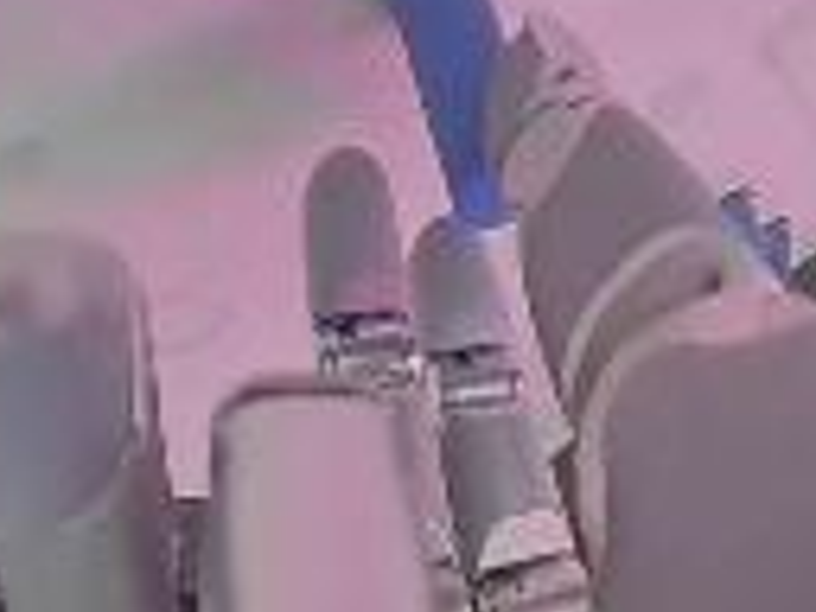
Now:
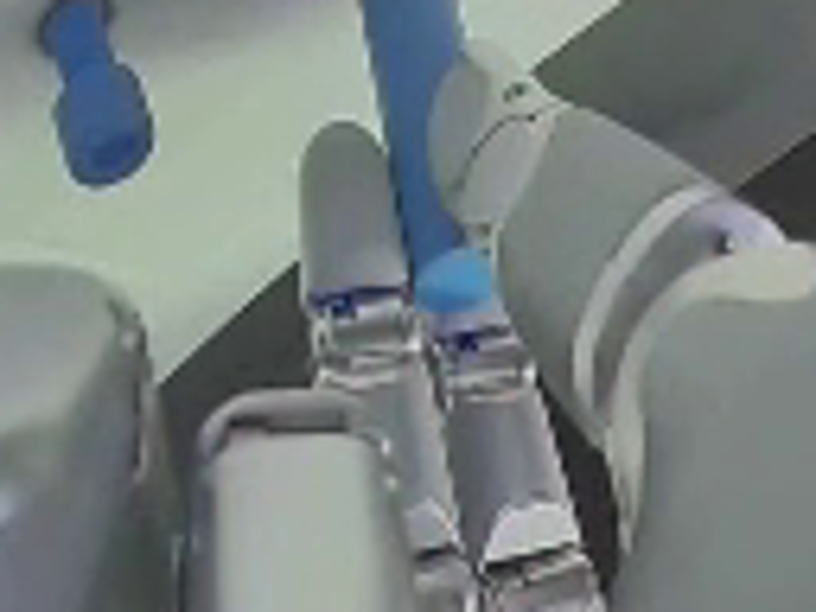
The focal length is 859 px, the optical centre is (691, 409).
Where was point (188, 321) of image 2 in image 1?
out of view
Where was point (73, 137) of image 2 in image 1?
out of view
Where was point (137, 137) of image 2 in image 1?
out of view
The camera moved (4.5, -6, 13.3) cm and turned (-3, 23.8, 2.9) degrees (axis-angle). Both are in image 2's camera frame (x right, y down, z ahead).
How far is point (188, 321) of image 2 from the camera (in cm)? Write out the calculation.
Same point in image 1: out of view, so can't triangulate
Depth by eye ≈ 22.1 cm
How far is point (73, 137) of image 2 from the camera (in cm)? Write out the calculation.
Same point in image 1: out of view, so can't triangulate
Depth by eye ≈ 9.4 cm
